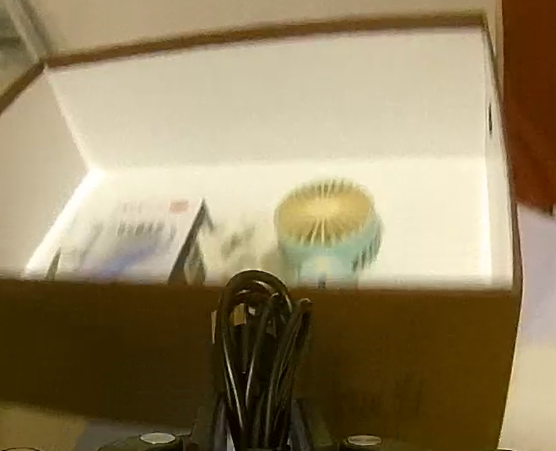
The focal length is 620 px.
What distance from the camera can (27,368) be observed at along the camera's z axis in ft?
1.031

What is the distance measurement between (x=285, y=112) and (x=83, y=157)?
0.194 meters

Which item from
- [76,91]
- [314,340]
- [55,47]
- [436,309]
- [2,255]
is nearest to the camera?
[436,309]

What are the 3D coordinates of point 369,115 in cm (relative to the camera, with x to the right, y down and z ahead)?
(6.7, -8.1, 45.1)

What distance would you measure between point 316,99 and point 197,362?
0.245m

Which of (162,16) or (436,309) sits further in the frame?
(162,16)

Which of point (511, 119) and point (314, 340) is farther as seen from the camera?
point (511, 119)

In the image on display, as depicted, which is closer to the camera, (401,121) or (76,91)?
(401,121)

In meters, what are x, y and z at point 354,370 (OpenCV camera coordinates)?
(0.031, 0.058, 0.248)

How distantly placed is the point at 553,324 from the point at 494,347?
13.2 cm

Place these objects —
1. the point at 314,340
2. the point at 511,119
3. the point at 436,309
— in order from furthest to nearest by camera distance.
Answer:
1. the point at 511,119
2. the point at 314,340
3. the point at 436,309

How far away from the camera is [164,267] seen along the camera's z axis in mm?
368

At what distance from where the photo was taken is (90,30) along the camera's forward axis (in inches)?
24.35

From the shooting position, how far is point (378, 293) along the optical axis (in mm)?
216

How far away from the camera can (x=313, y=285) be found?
22.2 centimetres

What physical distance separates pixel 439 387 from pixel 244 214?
244 millimetres

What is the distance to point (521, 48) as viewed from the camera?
0.341 m

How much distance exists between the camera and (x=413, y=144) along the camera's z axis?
0.459 m

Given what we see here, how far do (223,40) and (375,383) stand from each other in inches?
11.04

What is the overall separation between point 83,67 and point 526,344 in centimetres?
37.8

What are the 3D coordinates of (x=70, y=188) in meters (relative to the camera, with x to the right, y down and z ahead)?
(-0.178, -0.033, 0.521)

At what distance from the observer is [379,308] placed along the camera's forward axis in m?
0.220

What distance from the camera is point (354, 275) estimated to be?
1.187 ft
